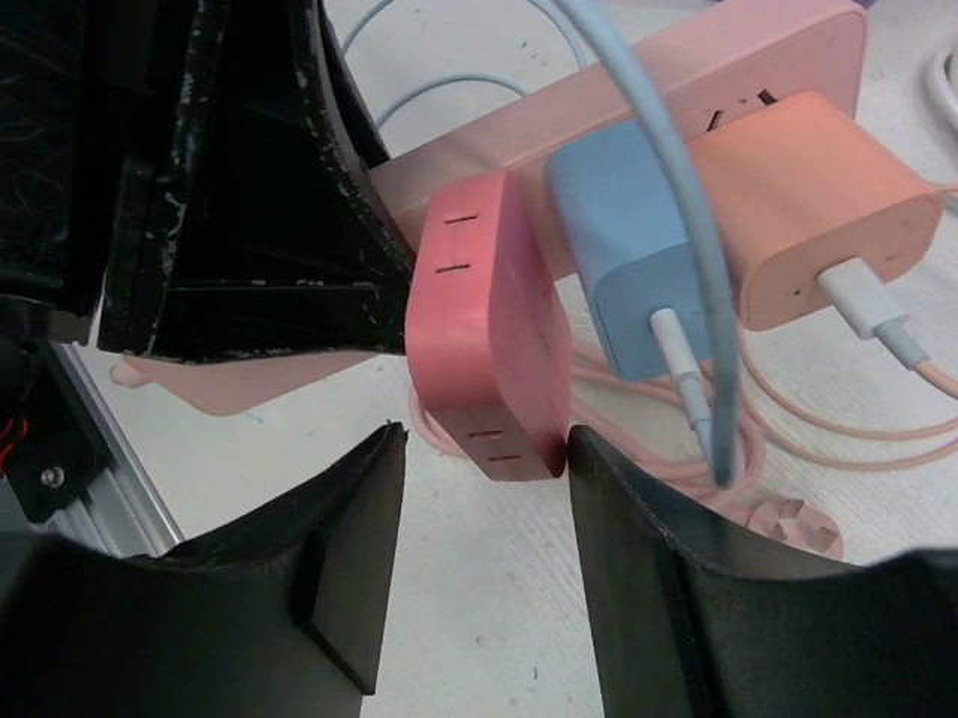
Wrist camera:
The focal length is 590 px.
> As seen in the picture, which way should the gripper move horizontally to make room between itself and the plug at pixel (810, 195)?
left
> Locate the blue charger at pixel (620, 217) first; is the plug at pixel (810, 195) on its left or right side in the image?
right
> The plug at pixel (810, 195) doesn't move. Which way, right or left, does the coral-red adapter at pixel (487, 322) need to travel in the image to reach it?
right
